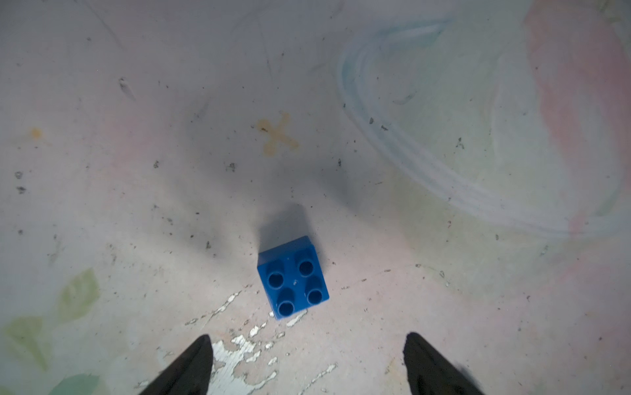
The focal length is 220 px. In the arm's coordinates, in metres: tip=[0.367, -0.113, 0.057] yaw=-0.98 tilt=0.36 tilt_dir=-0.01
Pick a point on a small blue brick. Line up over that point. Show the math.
Small blue brick: at (292, 277)
Where the gripper would land: (298, 301)
Offset right in the picture ≈ -0.003 m
Offset up in the picture ≈ 0.014 m
Picture right, in the arm's axes = (cos(yaw), sin(yaw)) = (cos(-0.98), sin(-0.98)) = (0.557, -0.830)
Picture up, in the arm's axes = (-sin(yaw), cos(yaw)) = (0.830, 0.557)
Move = offset right × picture right + offset up × picture up = -0.003 × (0.557, -0.830) + 0.014 × (0.830, 0.557) = (0.010, 0.010) m
New position = tip + move = (0.367, -0.113) + (0.010, 0.010) = (0.377, -0.103) m
Length of the move = √(0.010² + 0.010²) = 0.014 m
Lined up to begin with (within 0.02 m)? 0.014 < 0.02, so yes
